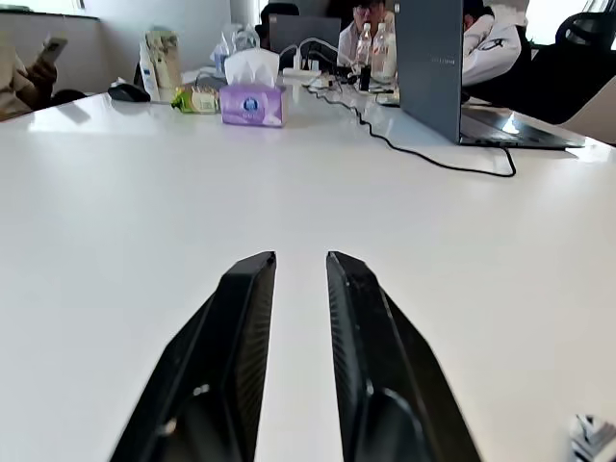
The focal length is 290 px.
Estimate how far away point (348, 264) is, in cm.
8.2
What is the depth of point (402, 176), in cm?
37.1
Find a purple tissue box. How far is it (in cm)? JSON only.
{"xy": [246, 105], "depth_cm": 53.4}
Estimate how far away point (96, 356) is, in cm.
15.2
